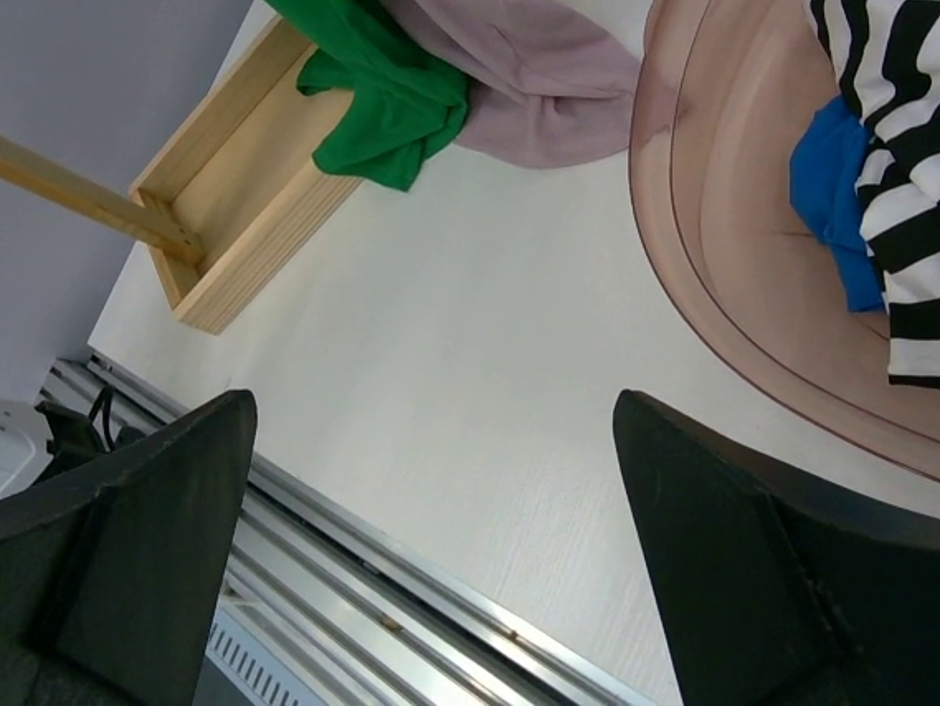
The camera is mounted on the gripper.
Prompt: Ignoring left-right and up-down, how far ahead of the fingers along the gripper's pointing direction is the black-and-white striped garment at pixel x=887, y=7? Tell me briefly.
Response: About 24.8cm.

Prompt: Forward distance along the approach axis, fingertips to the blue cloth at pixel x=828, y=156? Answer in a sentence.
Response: The blue cloth is 22.7cm ahead.

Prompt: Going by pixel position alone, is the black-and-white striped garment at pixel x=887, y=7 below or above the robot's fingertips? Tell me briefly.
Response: The black-and-white striped garment at pixel x=887, y=7 appears above the robot's fingertips in the picture.

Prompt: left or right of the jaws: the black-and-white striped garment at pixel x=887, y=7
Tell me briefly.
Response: Should be right.

